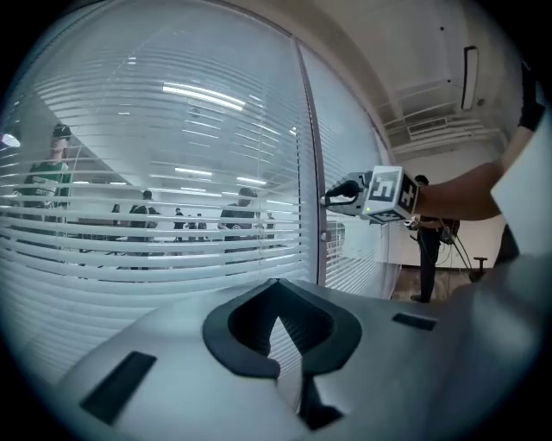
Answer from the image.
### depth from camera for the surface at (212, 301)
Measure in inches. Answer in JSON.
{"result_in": 6.9}

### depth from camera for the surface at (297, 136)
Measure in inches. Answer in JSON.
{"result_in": 12.4}

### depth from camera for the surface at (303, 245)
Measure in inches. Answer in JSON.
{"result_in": 12.0}

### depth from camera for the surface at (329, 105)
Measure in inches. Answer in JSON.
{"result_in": 18.2}

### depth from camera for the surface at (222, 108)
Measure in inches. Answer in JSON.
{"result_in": 7.9}

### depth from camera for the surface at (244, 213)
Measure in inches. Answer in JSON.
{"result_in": 8.9}

